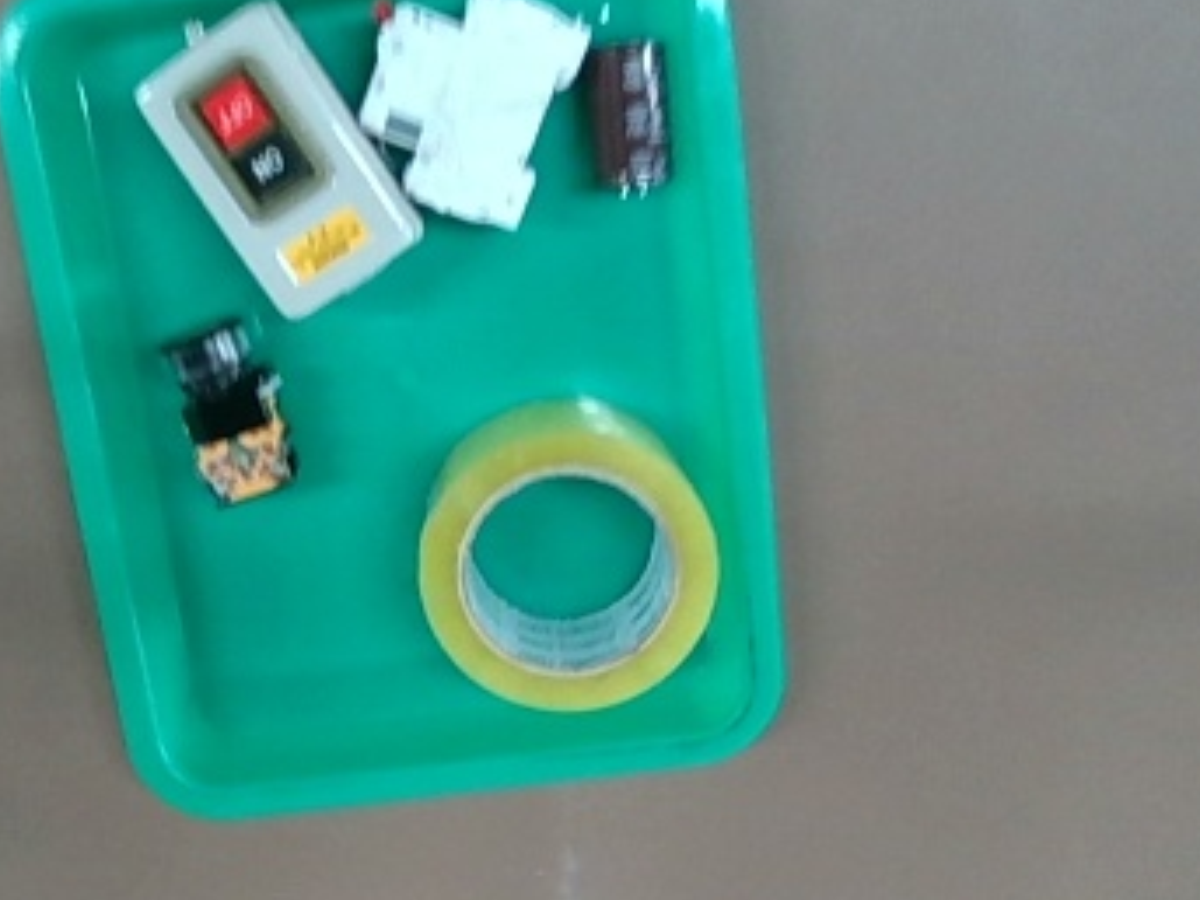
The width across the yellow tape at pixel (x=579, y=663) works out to 10.9 cm.
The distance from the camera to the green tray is 56.5 cm.
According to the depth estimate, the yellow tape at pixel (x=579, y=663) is 51.5 cm from the camera.
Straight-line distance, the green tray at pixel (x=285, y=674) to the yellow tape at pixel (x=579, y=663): 12.8 cm.
